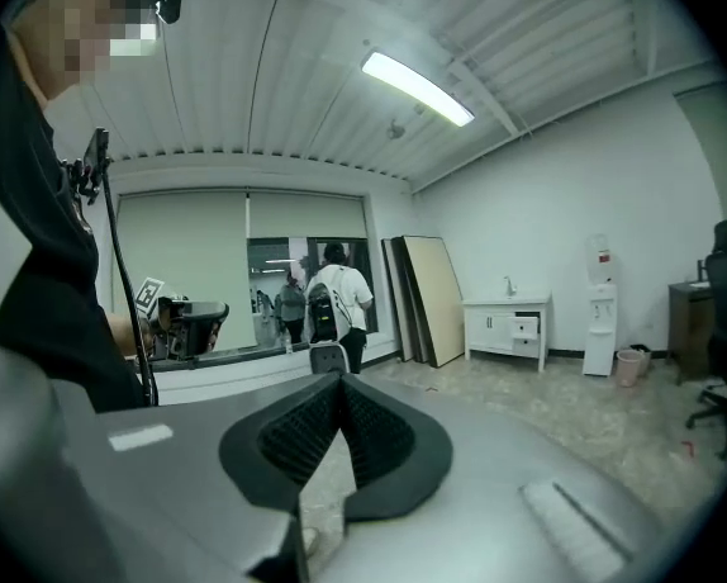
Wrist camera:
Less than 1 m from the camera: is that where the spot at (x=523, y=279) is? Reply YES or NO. NO.
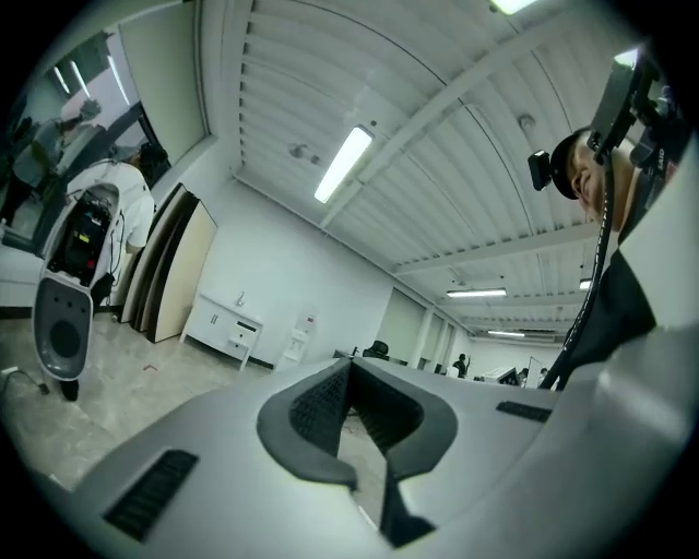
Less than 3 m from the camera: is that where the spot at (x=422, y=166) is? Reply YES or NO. YES.
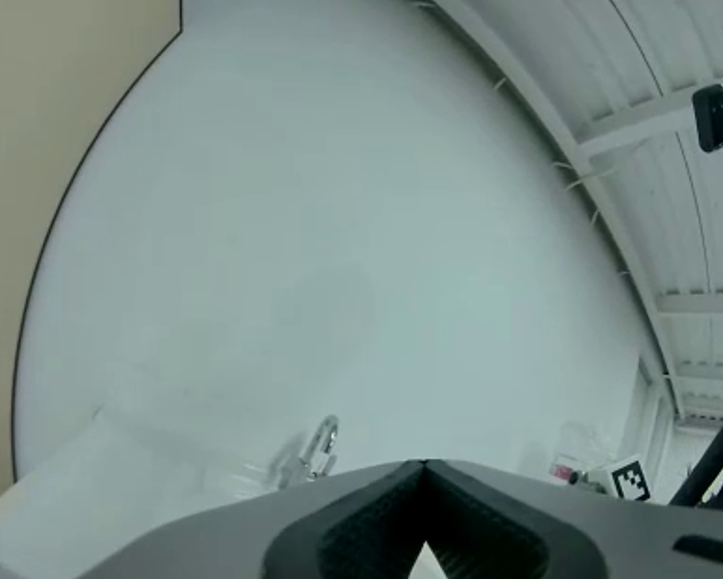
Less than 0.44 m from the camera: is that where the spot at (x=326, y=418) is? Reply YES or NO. NO.
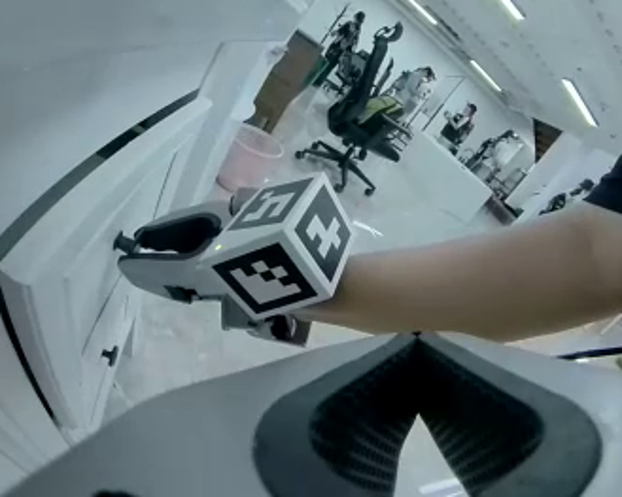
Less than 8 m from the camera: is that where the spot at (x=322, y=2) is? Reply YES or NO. YES.
